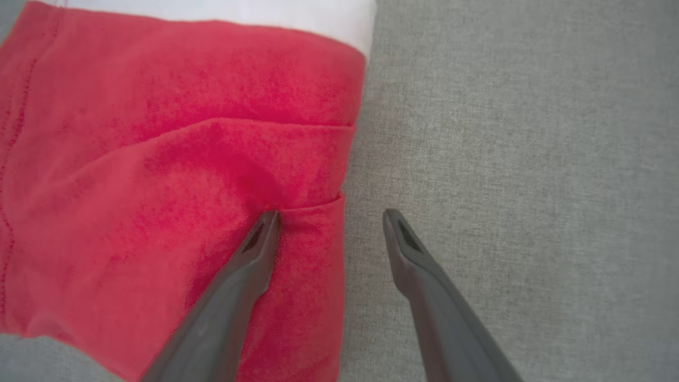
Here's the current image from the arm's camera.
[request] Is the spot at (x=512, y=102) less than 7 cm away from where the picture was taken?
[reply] no
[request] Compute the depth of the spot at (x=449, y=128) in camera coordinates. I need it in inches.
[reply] The camera sees the spot at (x=449, y=128) at a depth of 4.5 in.
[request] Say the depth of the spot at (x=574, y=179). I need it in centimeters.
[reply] Along the camera's viewing axis, the spot at (x=574, y=179) is 10.6 cm out.
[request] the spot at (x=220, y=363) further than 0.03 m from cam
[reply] yes
